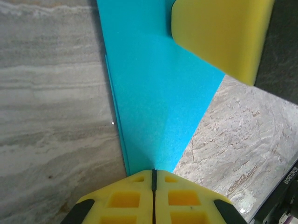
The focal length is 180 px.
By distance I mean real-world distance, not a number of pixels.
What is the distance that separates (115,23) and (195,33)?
0.028 meters

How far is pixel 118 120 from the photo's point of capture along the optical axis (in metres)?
0.074

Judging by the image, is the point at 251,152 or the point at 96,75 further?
the point at 251,152

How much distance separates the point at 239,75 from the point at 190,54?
0.038 m

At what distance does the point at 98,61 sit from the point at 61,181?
0.151ft

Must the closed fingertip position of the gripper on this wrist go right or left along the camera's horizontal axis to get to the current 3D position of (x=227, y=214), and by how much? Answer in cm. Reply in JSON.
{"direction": "right", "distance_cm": 2.2}

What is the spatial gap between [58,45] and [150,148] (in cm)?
5.8

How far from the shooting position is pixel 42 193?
64 mm

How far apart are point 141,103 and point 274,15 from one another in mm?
52

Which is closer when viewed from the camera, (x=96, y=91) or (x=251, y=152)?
(x=96, y=91)

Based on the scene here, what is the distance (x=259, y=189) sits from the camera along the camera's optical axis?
21.6 cm

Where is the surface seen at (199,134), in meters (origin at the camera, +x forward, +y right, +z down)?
(0.112, 0.029, 0.014)

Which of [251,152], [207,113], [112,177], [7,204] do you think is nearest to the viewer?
[7,204]

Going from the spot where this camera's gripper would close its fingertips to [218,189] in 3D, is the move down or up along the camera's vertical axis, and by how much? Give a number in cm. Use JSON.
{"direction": "down", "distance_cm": 2.8}

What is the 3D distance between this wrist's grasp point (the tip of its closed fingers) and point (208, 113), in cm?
5.1

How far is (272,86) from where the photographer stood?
53mm

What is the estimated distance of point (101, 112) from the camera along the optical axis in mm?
69

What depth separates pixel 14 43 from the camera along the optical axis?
0.049m

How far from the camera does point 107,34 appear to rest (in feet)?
0.204

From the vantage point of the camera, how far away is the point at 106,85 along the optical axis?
6.8 cm

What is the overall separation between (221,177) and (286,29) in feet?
0.413

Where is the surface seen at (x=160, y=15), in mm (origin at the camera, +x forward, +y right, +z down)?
(72, 4, -38)

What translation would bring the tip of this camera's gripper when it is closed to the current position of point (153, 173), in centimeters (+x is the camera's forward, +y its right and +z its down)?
(-0.8, -0.1, -0.7)

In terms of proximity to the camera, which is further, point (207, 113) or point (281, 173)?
point (281, 173)

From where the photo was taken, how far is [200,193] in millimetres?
67

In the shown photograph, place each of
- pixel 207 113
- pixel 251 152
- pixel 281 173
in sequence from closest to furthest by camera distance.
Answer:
pixel 207 113 → pixel 251 152 → pixel 281 173

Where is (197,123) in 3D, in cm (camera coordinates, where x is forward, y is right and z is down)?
(10.6, 2.7, 0.7)
